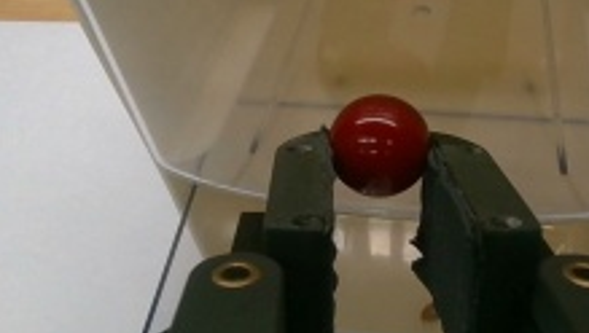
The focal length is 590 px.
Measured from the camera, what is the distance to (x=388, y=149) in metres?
0.10

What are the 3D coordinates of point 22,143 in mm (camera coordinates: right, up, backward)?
(-151, 13, -336)

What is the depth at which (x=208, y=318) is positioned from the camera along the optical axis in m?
0.07

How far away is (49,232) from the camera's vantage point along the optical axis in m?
0.29

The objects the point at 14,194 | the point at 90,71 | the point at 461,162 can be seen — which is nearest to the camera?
the point at 461,162

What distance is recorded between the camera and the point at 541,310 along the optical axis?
7.1cm

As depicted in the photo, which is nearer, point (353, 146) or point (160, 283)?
point (353, 146)

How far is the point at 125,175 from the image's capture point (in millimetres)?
305

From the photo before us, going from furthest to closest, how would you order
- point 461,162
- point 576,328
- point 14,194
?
1. point 14,194
2. point 461,162
3. point 576,328

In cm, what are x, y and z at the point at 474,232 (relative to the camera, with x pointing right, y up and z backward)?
(2.4, -0.9, -7.6)

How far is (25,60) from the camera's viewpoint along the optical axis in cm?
39.3

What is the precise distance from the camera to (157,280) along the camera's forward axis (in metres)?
0.26

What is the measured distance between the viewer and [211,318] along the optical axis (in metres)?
0.07

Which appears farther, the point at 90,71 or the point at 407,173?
the point at 90,71

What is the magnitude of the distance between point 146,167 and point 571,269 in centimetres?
25.9

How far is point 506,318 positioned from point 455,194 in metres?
0.02

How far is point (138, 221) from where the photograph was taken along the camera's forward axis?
283 millimetres

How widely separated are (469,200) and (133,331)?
195mm

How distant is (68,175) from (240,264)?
263mm

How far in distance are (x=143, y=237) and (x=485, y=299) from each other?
0.22 metres

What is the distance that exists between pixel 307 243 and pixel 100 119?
28.8cm

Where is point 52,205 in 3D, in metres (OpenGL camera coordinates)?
(-0.120, -0.019, -0.300)
